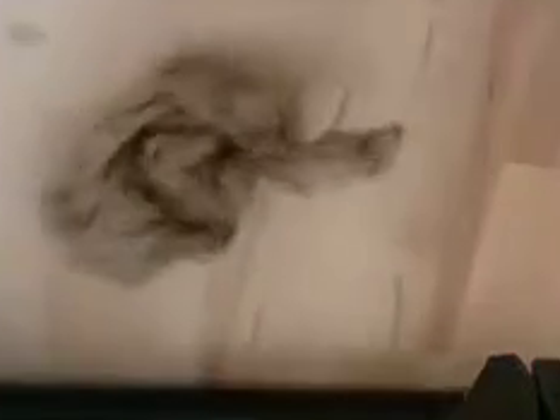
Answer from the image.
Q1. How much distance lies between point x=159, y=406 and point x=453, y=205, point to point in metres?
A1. 0.118

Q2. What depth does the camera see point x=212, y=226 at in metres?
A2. 0.251

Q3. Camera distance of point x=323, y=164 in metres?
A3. 0.246

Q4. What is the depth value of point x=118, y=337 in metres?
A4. 0.270

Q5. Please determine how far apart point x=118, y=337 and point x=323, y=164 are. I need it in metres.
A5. 0.088

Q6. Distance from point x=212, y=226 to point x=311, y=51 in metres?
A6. 0.062

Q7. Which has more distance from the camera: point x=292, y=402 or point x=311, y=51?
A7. point x=292, y=402

